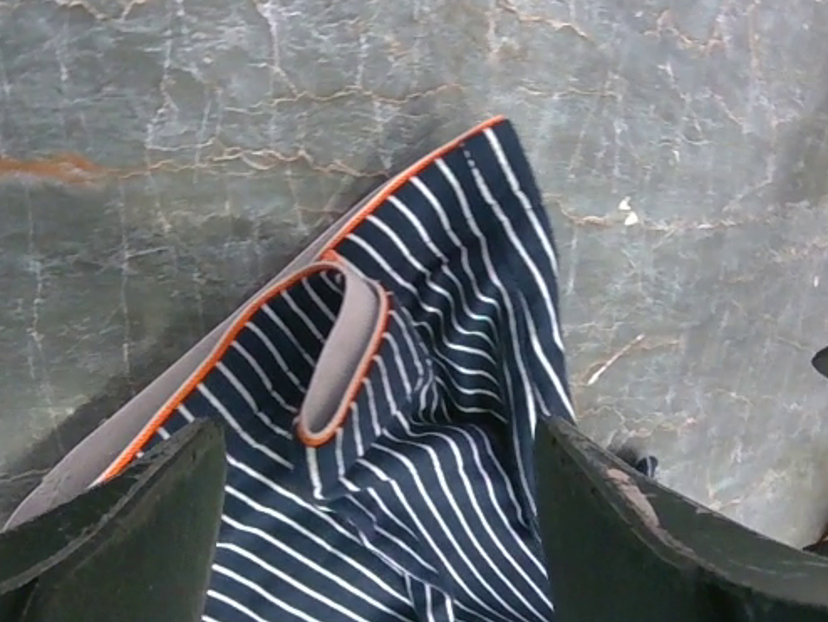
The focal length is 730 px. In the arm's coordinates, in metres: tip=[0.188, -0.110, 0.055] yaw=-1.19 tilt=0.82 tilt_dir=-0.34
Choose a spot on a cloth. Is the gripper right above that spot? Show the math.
Cloth: at (336, 579)
Where the gripper would land: (277, 374)
Gap right in the image ≈ 0.014 m
Gap up in the image ≈ -0.066 m
Image right, in the arm's axes = (cos(yaw), sin(yaw)) = (cos(-1.19), sin(-1.19)) = (0.372, -0.928)
Image up, in the arm's axes = (-sin(yaw), cos(yaw)) = (0.928, 0.372)
Move = gap right × image right + gap up × image up = 0.014 × (0.372, -0.928) + (-0.066) × (0.928, 0.372) = (-0.056, -0.038) m
Target = tip + move = (0.188, -0.110) + (-0.056, -0.038) = (0.132, -0.148) m
Distance to move = √((-0.056)² + (-0.038)²) = 0.068 m
Lined up (within 0.02 m)? 0.068 ≥ 0.02, so no
